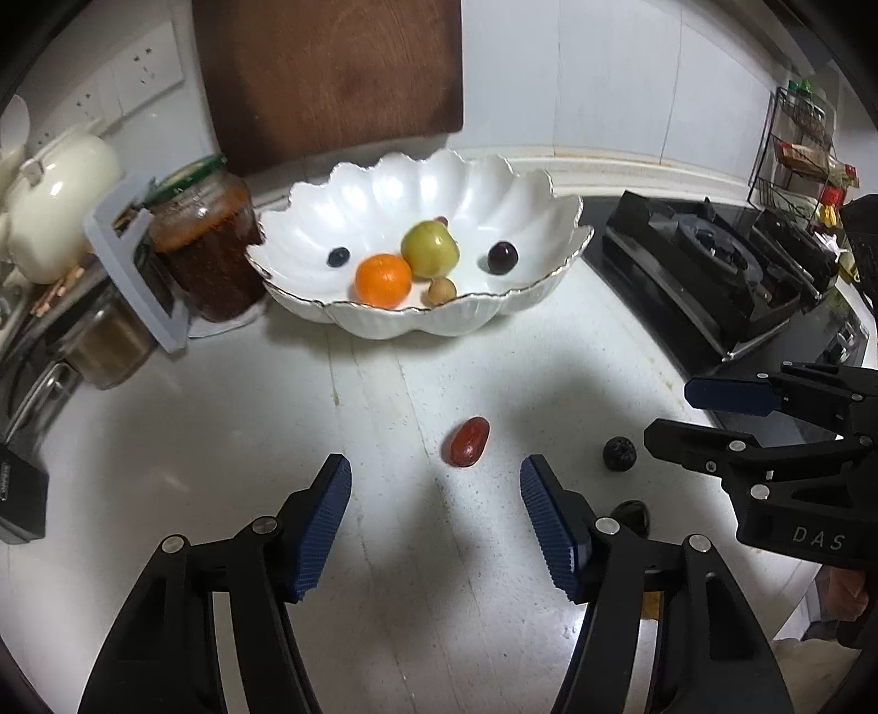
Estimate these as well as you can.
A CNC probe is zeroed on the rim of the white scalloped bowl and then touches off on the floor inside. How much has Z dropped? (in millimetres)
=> roughly 62 mm
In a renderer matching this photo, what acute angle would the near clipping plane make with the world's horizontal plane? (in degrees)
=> roughly 39°
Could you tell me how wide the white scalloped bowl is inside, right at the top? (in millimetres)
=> roughly 270 mm
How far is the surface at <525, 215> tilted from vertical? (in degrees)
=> roughly 42°
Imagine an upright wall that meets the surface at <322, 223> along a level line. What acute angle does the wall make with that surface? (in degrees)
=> roughly 40°
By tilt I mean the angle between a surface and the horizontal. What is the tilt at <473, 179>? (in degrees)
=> roughly 56°
